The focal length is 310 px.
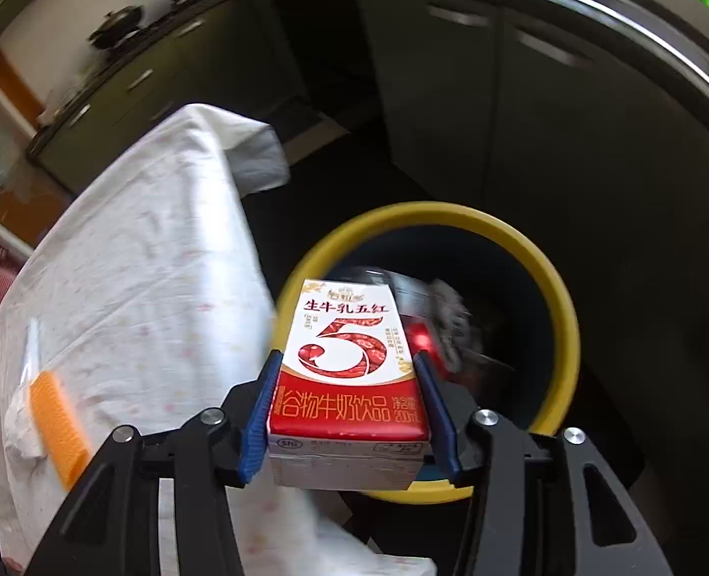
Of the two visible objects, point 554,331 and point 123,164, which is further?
point 123,164

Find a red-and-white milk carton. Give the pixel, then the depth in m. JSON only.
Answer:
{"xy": [349, 370], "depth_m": 0.109}

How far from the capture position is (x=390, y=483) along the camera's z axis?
10.0 cm

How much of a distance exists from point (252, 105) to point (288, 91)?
0.691 ft

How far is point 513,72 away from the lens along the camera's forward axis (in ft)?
1.19

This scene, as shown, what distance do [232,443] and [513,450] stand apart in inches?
2.85

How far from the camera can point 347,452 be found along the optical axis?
0.09 meters

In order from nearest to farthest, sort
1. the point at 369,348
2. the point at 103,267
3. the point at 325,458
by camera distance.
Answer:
1. the point at 325,458
2. the point at 369,348
3. the point at 103,267

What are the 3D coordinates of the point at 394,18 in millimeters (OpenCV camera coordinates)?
(90, -575, 471)

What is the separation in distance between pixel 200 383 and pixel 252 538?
108 millimetres

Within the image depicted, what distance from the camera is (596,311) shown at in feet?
1.75

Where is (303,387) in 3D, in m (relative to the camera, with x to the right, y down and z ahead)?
(-0.017, 0.034, 0.100)

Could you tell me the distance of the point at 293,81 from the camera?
1.27 metres

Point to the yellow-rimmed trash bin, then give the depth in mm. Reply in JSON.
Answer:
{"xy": [571, 325], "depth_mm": 185}

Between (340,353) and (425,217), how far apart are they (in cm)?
16.8

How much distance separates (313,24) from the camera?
726 mm

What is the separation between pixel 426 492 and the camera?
0.490 ft

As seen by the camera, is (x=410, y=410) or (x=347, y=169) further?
(x=347, y=169)

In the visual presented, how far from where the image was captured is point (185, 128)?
0.31 m
